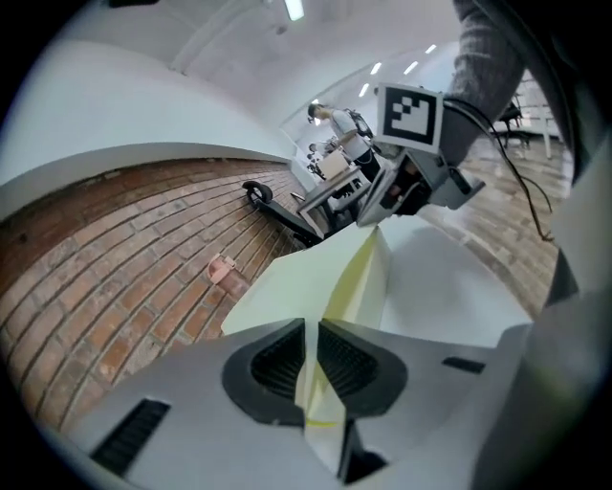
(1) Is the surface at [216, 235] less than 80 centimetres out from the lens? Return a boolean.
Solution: True
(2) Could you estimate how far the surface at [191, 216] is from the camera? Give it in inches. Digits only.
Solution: 19.1
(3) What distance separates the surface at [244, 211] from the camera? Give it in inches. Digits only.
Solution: 31.3
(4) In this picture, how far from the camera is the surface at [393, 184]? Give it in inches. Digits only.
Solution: 5.8
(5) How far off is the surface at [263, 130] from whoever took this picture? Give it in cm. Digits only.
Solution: 188.3
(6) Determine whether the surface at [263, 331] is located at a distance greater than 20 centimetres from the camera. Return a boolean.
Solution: False
